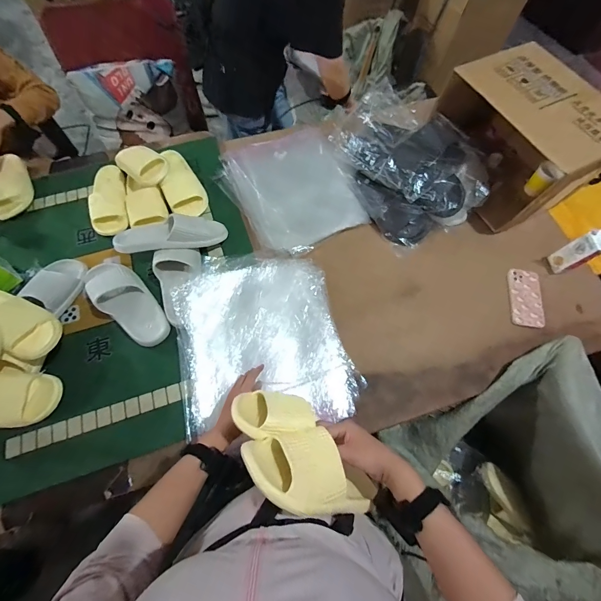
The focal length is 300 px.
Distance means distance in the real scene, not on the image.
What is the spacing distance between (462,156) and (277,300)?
0.608m

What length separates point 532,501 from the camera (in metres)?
0.780

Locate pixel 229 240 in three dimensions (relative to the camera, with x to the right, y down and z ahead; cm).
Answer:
(-19.3, -16.3, 81.9)

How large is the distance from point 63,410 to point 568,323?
118.7 cm

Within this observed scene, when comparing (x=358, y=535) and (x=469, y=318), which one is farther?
(x=469, y=318)

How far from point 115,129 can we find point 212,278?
2.833 feet

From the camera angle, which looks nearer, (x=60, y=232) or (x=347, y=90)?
(x=60, y=232)

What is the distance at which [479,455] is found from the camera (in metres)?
0.803

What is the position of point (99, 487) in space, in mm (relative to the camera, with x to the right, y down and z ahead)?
(-402, 374, 602)

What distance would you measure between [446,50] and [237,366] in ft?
6.179

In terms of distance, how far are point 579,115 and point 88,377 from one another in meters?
1.253

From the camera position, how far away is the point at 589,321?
744 mm

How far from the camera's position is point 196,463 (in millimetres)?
455

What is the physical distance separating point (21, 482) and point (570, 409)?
1.139m

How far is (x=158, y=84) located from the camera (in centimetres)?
110.8

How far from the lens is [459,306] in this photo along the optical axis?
3.019 ft

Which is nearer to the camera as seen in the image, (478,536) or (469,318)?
(478,536)

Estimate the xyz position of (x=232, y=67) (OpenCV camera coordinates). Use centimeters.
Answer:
(-20.2, -69.3, 89.9)

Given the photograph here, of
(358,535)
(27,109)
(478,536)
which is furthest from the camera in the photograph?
(27,109)

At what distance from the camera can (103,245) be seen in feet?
2.677

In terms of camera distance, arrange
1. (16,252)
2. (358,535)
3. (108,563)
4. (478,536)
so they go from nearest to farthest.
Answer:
(108,563) < (358,535) < (478,536) < (16,252)

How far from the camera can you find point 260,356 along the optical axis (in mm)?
688

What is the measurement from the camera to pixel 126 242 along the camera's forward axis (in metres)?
0.718
